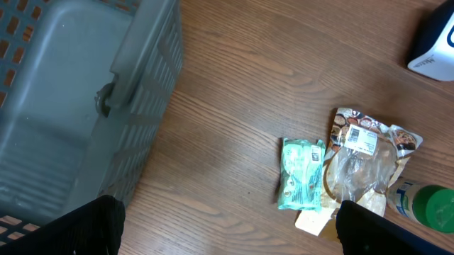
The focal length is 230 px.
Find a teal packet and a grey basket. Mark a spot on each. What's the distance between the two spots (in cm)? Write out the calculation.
Teal packet: at (303, 153), depth ~ 38.9 cm
Grey basket: at (81, 44), depth ~ 38.1 cm
Difference in the image plane ~ 41.4 cm
Depth difference = 38.9 - 38.1 = 0.8 cm
Straight-line distance = sqrt(difference in the image plane**2 + depth difference**2) = sqrt(41.4**2 + 0.8**2) = 41.4 cm
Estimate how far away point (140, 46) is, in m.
0.161
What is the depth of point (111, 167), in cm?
18.9
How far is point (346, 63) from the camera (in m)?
0.420
